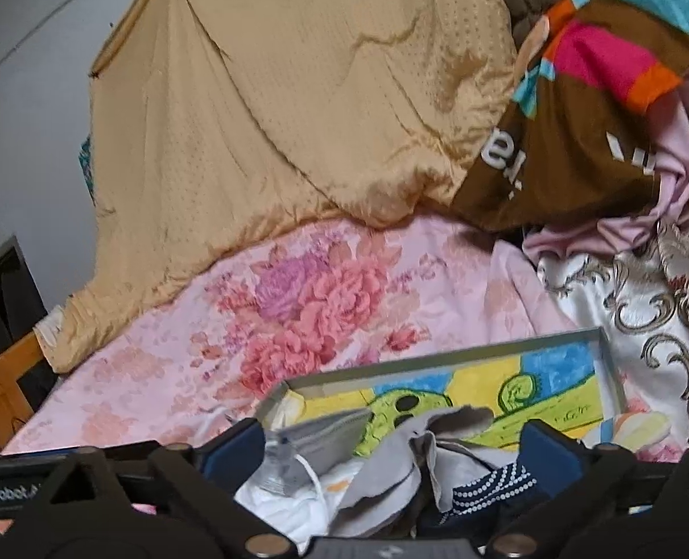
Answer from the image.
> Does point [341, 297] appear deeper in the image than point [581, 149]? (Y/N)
Y.
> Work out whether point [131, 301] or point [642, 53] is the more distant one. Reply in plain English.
Point [131, 301].
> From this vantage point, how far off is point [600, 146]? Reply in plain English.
The camera is 37.4 cm from point [600, 146].
